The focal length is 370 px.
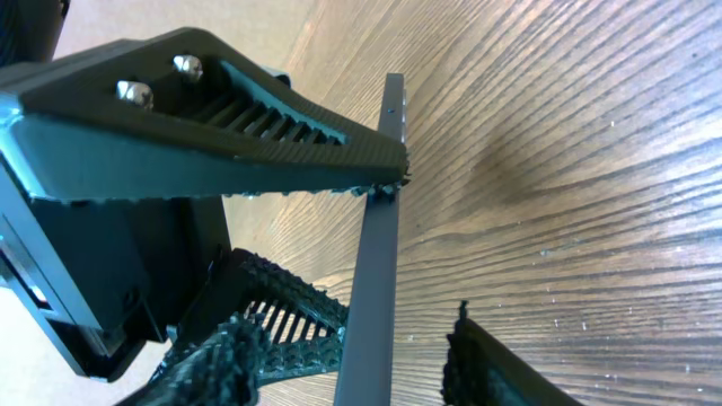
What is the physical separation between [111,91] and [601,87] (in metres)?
0.184

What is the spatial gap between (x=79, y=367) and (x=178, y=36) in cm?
11.1

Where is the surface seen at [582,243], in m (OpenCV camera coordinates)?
(0.101, 0.019, 0.163)

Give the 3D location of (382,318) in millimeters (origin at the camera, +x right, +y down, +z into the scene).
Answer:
(4, 20, 62)

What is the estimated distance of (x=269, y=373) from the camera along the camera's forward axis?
4.94 inches

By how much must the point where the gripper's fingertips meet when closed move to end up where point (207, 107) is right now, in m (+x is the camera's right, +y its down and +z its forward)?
(-0.041, -0.060, 0.004)

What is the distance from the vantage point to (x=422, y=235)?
0.260 meters

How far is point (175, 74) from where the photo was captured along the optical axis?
3.62 inches

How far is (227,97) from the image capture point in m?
0.104

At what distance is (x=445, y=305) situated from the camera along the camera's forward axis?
23.4cm

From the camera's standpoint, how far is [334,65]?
42.8cm

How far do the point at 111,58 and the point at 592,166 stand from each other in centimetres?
18.0

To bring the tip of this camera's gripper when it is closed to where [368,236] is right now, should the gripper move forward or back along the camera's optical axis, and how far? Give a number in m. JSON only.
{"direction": "back", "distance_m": 0.017}

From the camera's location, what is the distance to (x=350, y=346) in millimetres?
57

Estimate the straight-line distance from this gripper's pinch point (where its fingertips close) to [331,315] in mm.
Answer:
52

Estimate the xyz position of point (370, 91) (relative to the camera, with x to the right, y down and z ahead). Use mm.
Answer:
(12, -104, 347)

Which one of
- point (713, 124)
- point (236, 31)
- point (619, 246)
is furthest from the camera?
point (236, 31)

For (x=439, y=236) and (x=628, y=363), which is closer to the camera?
(x=628, y=363)

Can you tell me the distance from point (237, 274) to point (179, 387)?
4.01 inches

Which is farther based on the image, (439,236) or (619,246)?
(439,236)

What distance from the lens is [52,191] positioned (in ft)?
0.236

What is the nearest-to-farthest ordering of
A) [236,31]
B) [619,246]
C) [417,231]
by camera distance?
[619,246] → [417,231] → [236,31]

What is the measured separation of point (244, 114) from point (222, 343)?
0.188 ft

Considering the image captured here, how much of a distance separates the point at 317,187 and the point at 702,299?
0.140 metres

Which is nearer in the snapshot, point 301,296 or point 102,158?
point 102,158

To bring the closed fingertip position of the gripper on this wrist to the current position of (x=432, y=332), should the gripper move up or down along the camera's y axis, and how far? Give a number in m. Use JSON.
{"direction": "down", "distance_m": 0.051}

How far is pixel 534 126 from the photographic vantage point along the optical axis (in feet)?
0.622
